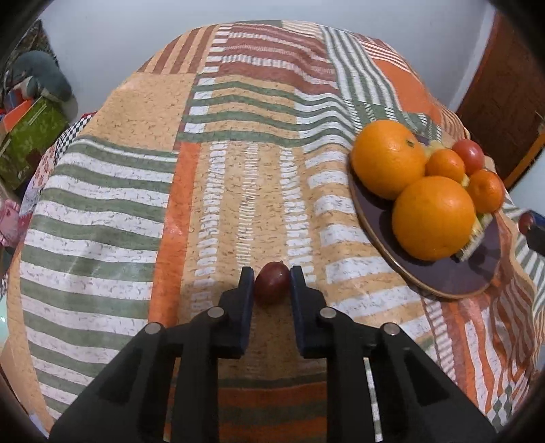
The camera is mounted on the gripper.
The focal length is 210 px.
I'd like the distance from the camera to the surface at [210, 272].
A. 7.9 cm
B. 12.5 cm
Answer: B
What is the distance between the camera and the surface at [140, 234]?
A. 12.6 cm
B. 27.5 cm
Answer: A
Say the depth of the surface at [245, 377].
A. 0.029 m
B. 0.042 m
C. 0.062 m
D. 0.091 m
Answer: D
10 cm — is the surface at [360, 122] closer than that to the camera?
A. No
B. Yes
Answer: A
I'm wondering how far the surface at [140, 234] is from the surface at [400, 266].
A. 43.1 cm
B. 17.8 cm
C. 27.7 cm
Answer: B
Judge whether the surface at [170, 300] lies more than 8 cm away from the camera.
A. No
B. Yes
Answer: B
